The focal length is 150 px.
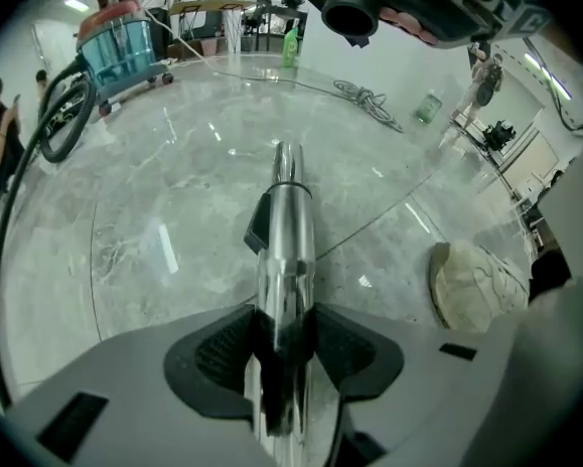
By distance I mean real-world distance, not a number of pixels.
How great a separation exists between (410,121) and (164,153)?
78.5 centimetres

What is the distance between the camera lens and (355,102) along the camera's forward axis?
362 millimetres

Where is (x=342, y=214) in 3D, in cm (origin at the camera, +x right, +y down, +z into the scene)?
(5.3, -1.9, 15.3)

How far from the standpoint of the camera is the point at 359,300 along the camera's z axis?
0.386 ft

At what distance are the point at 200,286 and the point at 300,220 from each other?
3.54 inches

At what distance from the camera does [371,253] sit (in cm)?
13.8

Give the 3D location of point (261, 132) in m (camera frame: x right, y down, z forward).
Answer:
(-0.044, -0.152, 0.200)

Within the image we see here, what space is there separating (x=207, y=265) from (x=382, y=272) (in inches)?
6.06

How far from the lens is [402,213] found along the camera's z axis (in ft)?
0.560

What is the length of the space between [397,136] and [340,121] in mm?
166

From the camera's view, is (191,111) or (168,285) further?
(191,111)

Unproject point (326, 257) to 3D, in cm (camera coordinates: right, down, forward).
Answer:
(3.0, 2.0, 13.0)

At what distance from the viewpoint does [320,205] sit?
0.153m

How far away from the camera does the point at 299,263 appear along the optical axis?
0.317 ft

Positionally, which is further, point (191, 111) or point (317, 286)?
point (191, 111)

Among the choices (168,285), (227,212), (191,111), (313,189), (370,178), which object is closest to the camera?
(168,285)

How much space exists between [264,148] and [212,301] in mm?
184

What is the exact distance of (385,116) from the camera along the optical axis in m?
0.327

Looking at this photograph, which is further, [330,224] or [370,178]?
[370,178]

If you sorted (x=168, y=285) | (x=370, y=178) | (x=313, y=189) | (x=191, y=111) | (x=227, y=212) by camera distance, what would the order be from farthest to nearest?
(x=191, y=111)
(x=370, y=178)
(x=313, y=189)
(x=227, y=212)
(x=168, y=285)

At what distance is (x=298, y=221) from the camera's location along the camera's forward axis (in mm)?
103

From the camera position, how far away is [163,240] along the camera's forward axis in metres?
0.111
